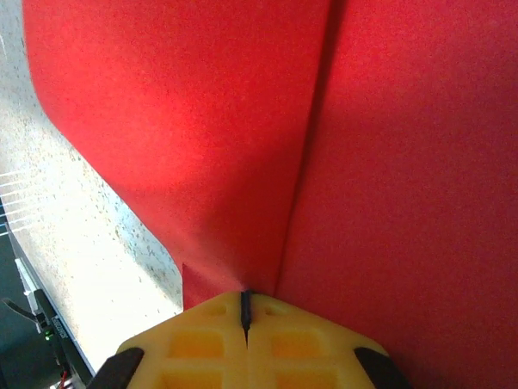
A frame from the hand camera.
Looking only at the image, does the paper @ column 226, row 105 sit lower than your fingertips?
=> No.
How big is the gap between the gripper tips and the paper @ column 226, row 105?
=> Something like 6 cm.
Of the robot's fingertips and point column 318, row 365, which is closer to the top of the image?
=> The robot's fingertips are nearer the top of the image than point column 318, row 365.
